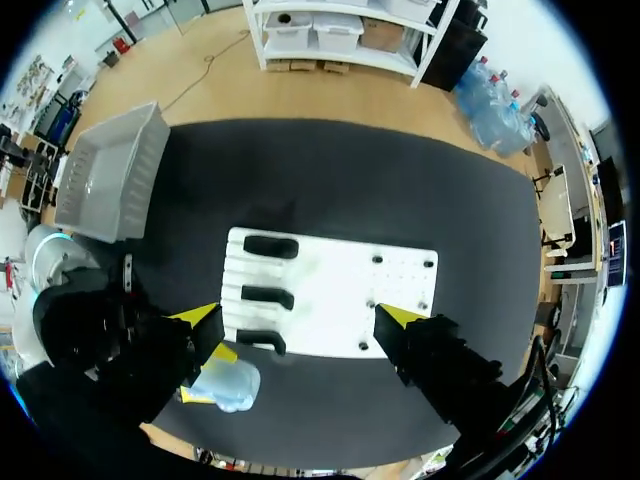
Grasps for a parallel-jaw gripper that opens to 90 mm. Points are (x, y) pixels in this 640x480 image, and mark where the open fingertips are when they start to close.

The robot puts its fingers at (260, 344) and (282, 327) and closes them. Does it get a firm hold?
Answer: No

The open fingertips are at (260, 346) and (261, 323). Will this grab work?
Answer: Yes

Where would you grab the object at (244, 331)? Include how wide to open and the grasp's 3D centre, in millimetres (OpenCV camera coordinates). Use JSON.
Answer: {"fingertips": [[262, 349], [264, 321]], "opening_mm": 40, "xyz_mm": [-56, 132, 246]}

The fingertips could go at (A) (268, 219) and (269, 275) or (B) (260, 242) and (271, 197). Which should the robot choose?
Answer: A

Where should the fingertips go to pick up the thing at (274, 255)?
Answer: [[271, 266], [274, 229]]

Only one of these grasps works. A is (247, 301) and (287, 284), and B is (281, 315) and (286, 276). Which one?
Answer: B

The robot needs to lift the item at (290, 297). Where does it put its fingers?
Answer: [[268, 309], [272, 278]]

